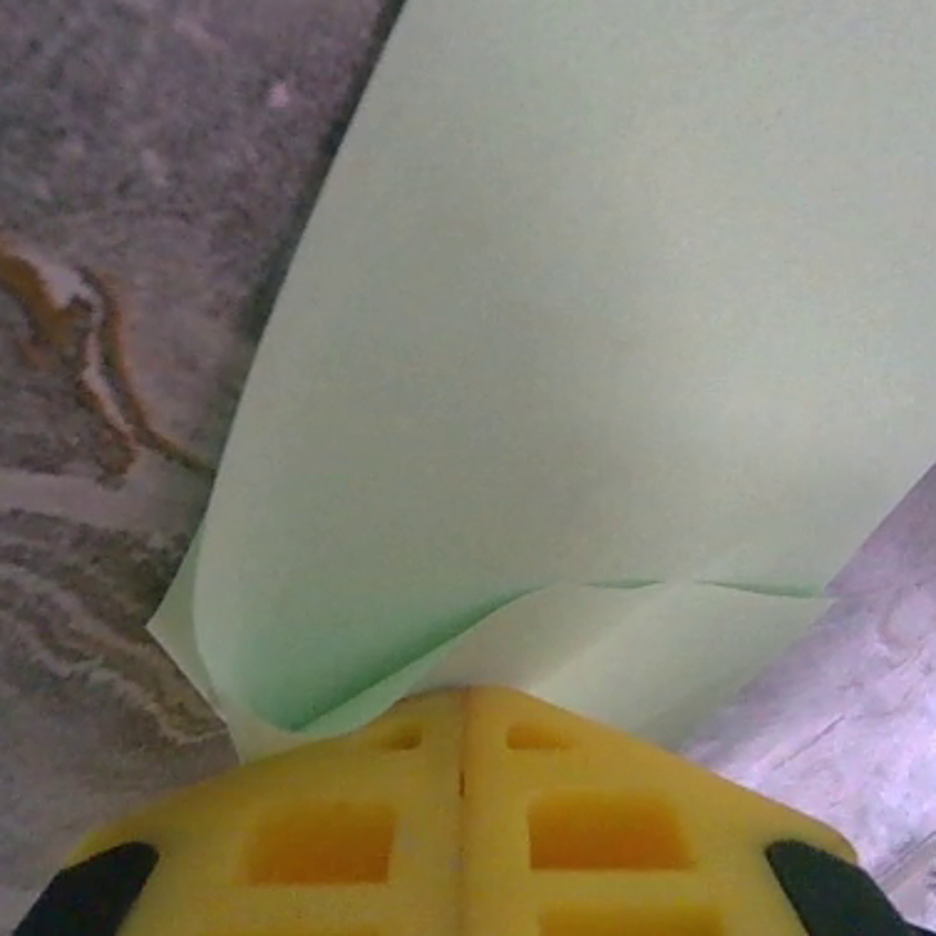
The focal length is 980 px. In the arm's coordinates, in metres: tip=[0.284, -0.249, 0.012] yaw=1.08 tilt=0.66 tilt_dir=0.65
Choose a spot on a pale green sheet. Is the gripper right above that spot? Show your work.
Pale green sheet: pixel (783, 90)
Going straight down, the gripper lands at: (442, 729)
Offset right in the image ≈ 0.030 m
Offset up in the image ≈ 0.058 m
Image right, in the arm's axes = (cos(yaw), sin(yaw)) = (cos(1.08), sin(1.08)) = (0.471, 0.882)
Image up, in the arm's axes = (-sin(yaw), cos(yaw)) = (-0.882, 0.471)
Move = offset right * image right + offset up * image up = 0.030 * (0.471, 0.882) + 0.058 * (-0.882, 0.471) = (-0.037, 0.054) m
Goal = tip + move = (0.284, -0.249) + (-0.037, 0.054) = (0.247, -0.195) m
Length of the move = sqrt((-0.037)^2 + 0.054^2) = 0.065 m
Lined up (within 0.02 m)? 0.065 >= 0.02, so no
